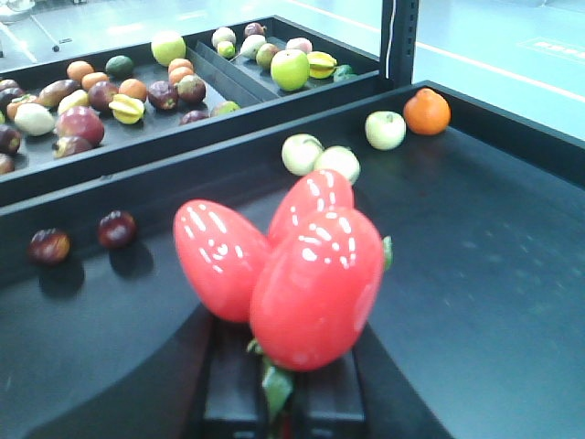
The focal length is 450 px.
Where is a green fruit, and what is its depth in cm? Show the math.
Location: (121, 66)
Opposite edges: (105, 66), (133, 66)
Apparent size = 133 − 105 = 28 px
True size ≈ 8.5 cm
Distance from the camera = focal length × true size ÷ apparent size = 450 × 8.5 ÷ 28 = 136.6 cm
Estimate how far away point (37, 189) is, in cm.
88.2
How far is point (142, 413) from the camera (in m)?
0.068
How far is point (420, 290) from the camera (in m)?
0.635
